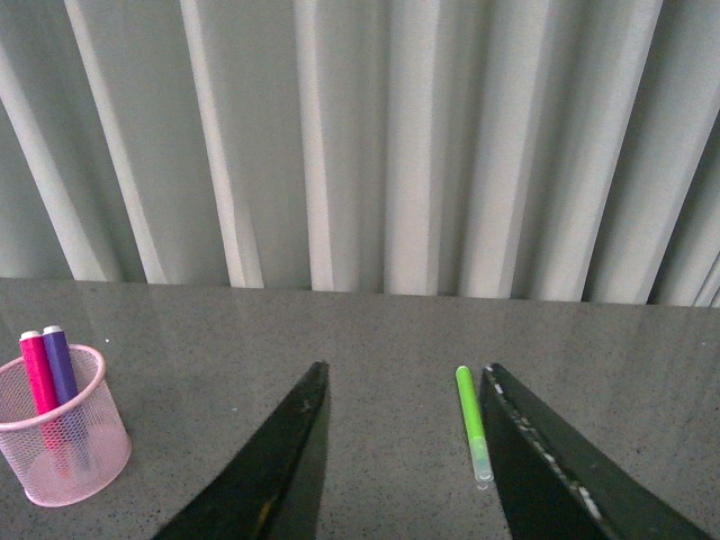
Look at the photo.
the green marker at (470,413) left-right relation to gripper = Right
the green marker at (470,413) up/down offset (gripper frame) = Down 10.2 inches
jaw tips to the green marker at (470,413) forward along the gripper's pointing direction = 9.0 inches
